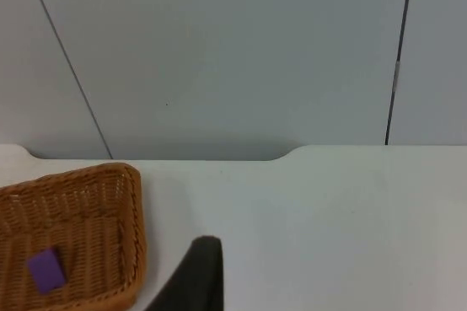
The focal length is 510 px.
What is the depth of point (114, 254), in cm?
62.2
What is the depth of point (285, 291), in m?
0.574
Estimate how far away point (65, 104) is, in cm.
71.7
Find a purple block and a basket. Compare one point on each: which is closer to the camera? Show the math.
Purple block: at (46, 269), depth ~ 58.7 cm
Basket: at (104, 195), depth ~ 65.5 cm
Compare the depths: 58.7 < 65.5
Answer: purple block
